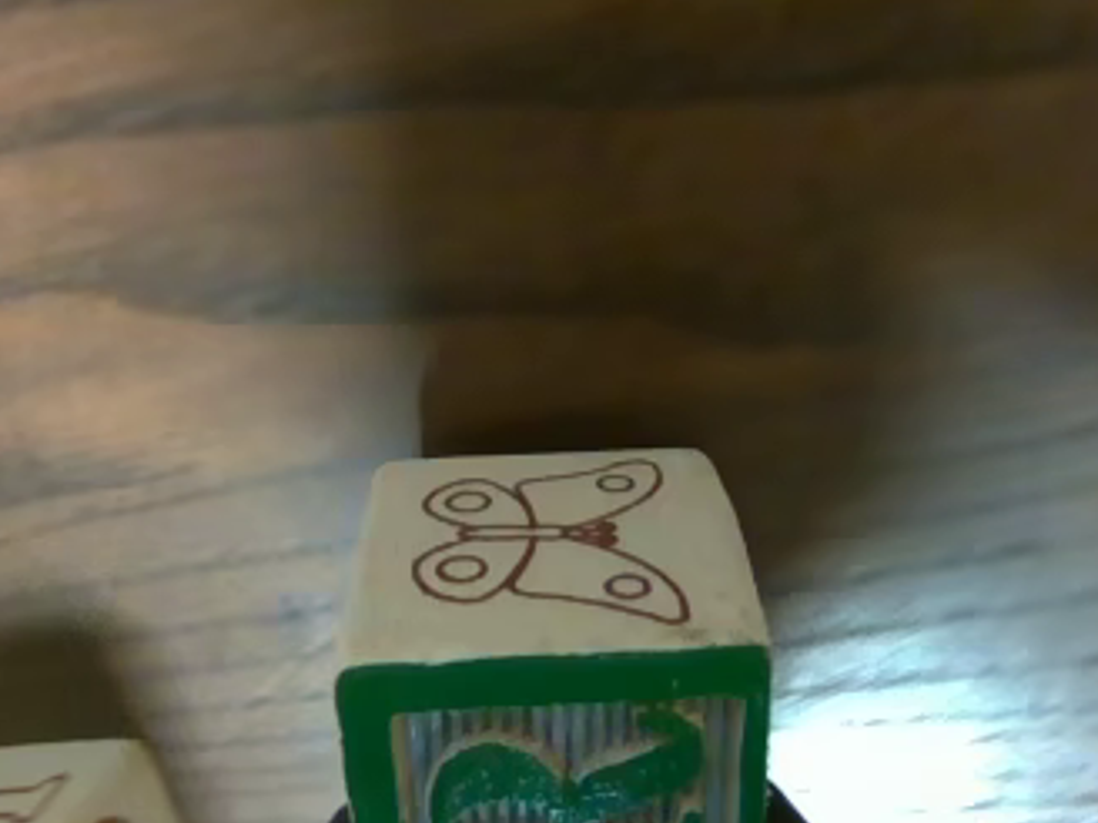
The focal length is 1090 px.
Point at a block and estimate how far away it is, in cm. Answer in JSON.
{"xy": [557, 633], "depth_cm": 7.4}
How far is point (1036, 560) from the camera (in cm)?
9.5
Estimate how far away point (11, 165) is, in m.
0.10
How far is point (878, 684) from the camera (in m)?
0.10
